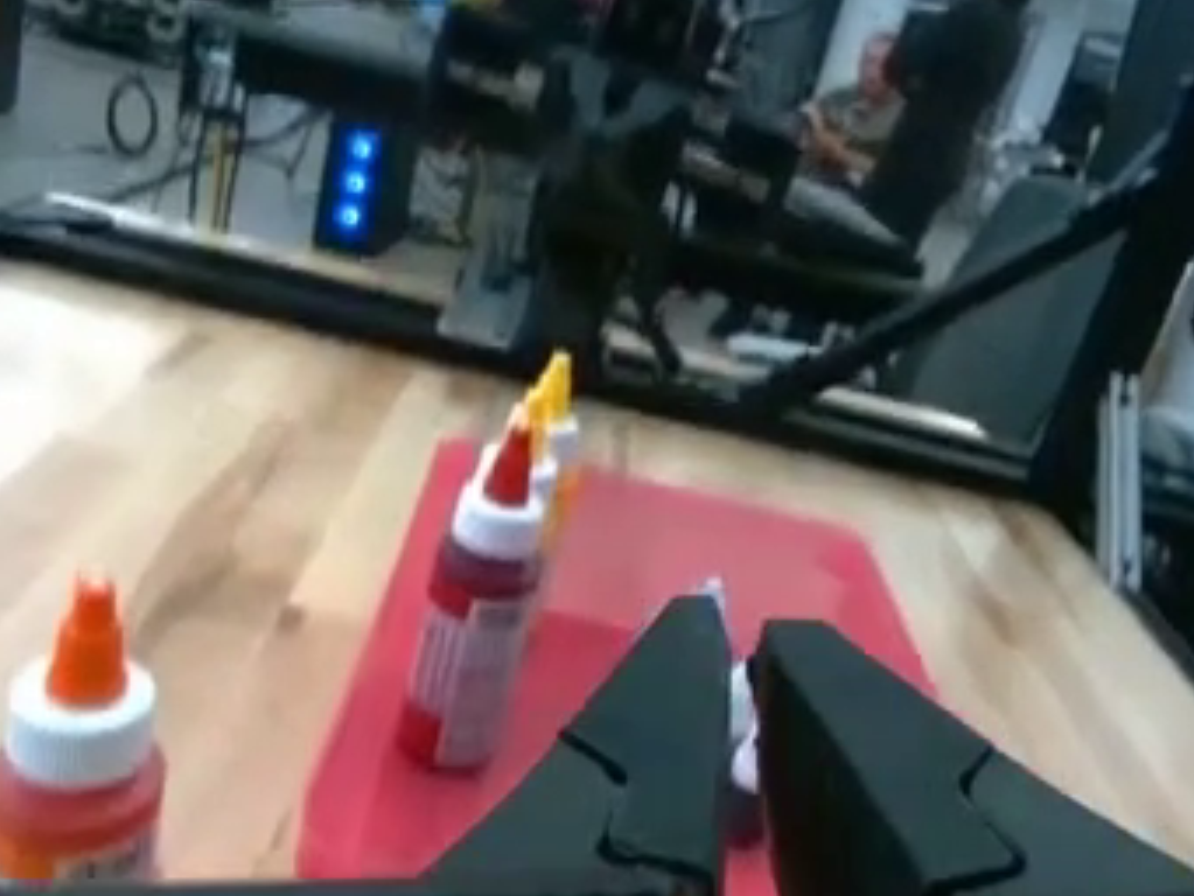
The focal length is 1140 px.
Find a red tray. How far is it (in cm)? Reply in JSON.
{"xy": [660, 537], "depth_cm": 50.5}
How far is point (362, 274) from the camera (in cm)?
85.3
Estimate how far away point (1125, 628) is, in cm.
68.1
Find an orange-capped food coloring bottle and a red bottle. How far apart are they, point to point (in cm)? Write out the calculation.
Orange-capped food coloring bottle: pixel (75, 771), depth ≈ 22.6 cm
Red bottle: pixel (488, 551), depth ≈ 36.2 cm
Offset in the image plane ≈ 7.2 cm
Depth offset = 36.2 - 22.6 = 13.6 cm
Distance = √(offset in the image plane² + depth offset²) = √(7.2² + 13.6²) = 15.4 cm
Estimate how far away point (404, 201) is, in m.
3.607
